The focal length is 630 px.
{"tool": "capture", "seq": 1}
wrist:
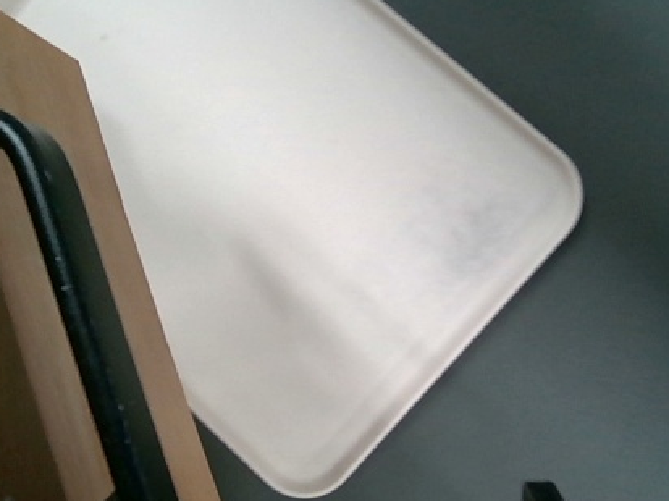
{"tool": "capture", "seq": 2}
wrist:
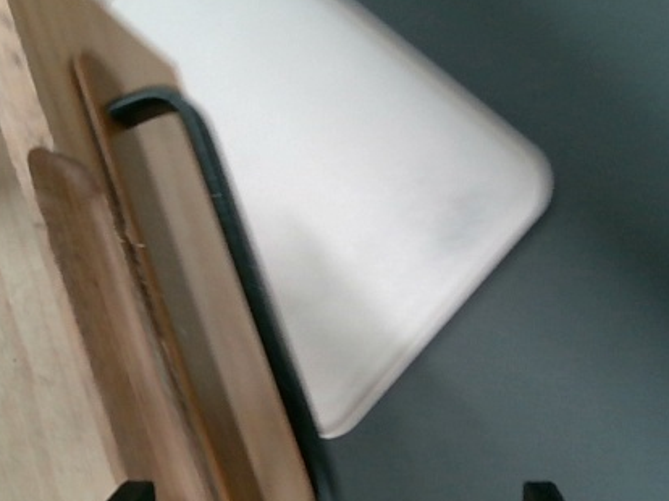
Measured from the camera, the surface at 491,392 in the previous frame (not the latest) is 37 centimeters away.
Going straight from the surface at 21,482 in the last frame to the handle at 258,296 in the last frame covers 17 centimeters.
